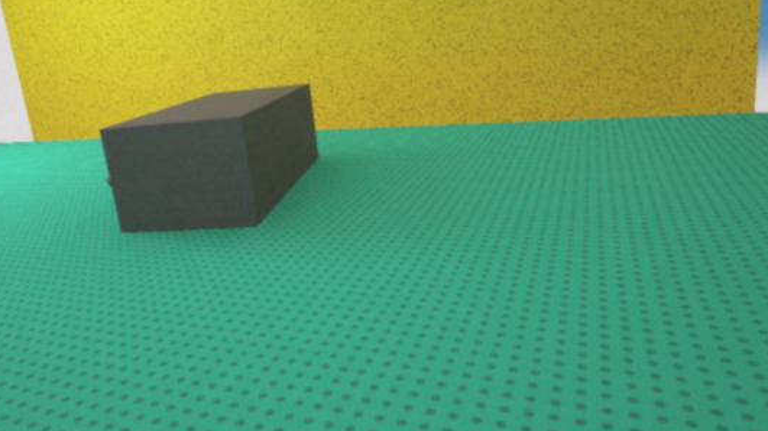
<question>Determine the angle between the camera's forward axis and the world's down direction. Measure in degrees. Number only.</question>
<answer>71</answer>
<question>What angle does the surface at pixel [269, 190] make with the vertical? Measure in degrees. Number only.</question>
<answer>0</answer>
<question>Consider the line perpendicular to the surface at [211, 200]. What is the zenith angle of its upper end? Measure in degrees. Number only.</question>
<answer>90</answer>
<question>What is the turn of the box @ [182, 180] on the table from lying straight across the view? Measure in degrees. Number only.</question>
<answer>85</answer>
